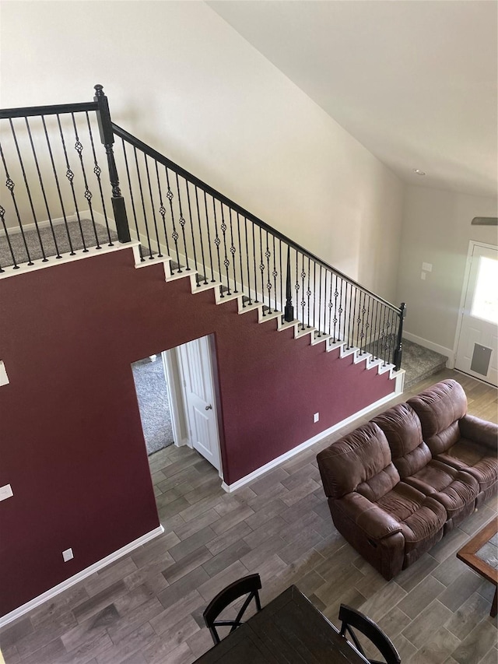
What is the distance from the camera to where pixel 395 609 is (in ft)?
13.8

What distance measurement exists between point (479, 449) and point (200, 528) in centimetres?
317

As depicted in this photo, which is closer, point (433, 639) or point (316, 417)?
point (433, 639)

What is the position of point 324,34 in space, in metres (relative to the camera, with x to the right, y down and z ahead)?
(0.67, -2.66, 4.30)

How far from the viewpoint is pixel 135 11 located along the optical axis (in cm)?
463

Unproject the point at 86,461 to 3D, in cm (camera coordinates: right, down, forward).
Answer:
(-144, 115, 427)

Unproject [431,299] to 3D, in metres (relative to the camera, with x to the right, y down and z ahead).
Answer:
(2.97, -0.53, 7.81)

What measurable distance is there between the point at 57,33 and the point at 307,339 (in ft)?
12.7

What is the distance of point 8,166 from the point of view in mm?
4551

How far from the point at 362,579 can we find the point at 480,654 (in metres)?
1.05

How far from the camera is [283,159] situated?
19.8 ft

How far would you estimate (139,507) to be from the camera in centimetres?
477

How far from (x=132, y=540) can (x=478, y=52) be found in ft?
16.9

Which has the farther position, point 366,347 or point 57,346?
point 366,347

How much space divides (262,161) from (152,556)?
4604mm

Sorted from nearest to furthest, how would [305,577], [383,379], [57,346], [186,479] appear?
[57,346] → [305,577] → [186,479] → [383,379]

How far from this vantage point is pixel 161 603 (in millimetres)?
4344

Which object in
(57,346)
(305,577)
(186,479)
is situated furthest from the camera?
(186,479)

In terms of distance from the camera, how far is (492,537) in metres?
4.38

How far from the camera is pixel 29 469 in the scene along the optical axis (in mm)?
3961

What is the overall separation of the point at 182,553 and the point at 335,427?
2616 millimetres

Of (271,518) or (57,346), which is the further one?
(271,518)

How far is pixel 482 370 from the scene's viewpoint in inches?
290
